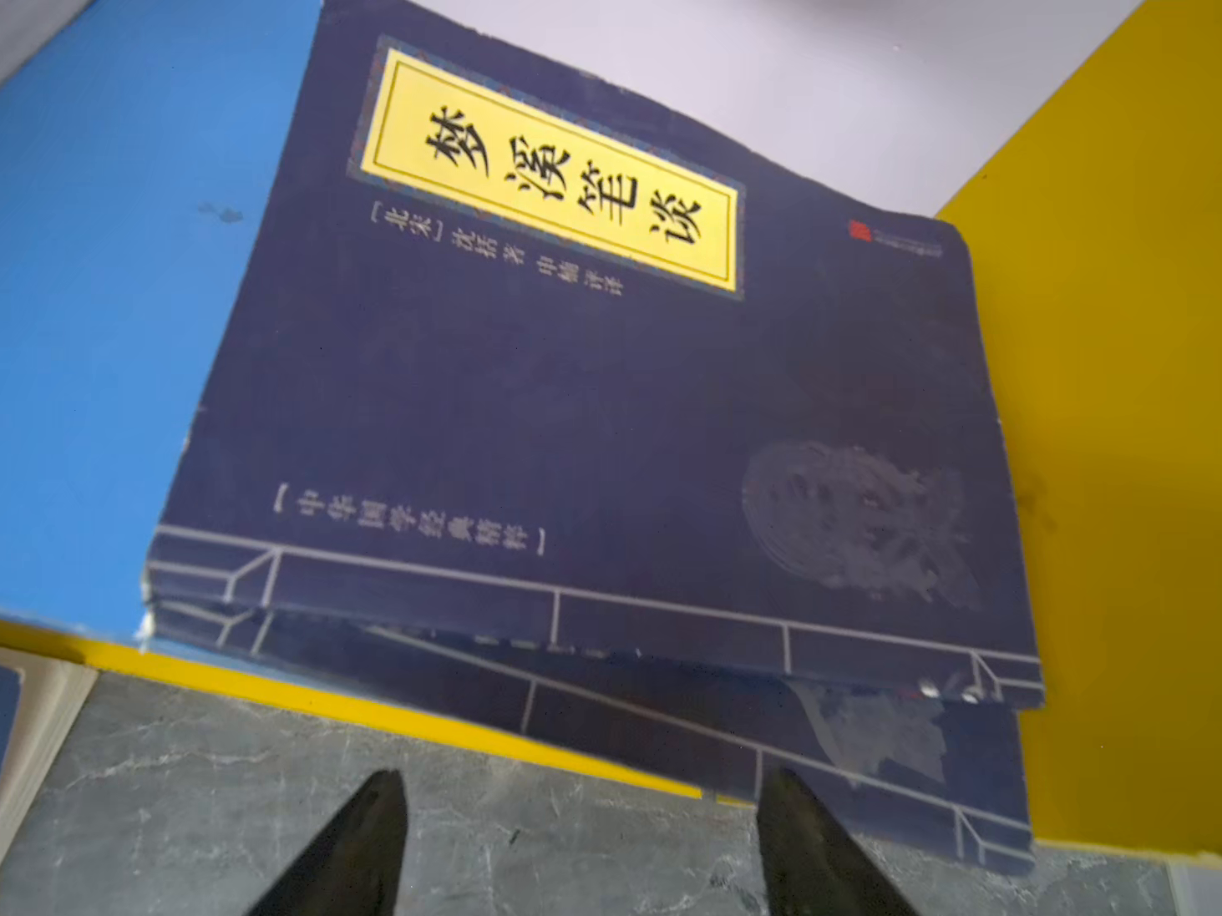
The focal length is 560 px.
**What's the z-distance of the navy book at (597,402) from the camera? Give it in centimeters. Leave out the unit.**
12.0

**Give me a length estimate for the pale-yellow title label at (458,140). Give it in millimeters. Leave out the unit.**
92

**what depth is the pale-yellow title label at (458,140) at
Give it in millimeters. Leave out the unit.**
131

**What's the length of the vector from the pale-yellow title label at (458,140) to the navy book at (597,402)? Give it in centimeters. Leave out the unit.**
6.7

